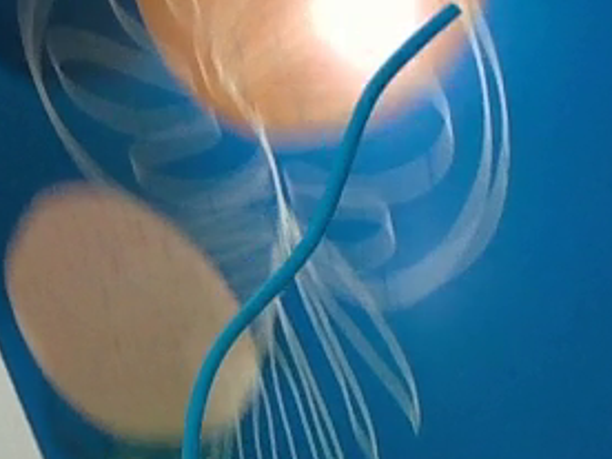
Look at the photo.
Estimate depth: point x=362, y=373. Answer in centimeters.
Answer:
Point x=362, y=373 sits about 45 cm away.
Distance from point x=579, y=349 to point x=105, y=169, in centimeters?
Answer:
Roughly 24 cm.
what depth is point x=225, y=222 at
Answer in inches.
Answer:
The camera is 17 in from point x=225, y=222.
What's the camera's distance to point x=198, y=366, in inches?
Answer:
19 in.
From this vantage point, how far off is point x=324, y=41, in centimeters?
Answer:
About 37 cm from the camera.
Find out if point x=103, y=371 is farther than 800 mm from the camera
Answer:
No.
